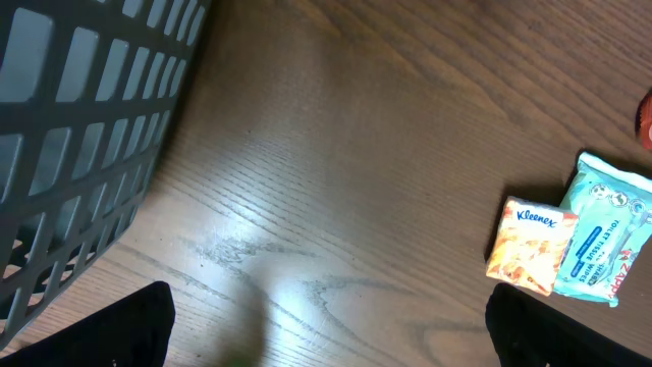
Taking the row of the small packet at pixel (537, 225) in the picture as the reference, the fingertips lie below it.
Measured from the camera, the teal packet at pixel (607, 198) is 11 inches away.
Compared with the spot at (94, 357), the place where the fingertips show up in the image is higher.
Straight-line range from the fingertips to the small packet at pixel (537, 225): 10 inches.
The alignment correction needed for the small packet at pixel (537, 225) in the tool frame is 7 inches right and 3 inches down.
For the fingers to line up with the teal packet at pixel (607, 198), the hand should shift 10 inches right.
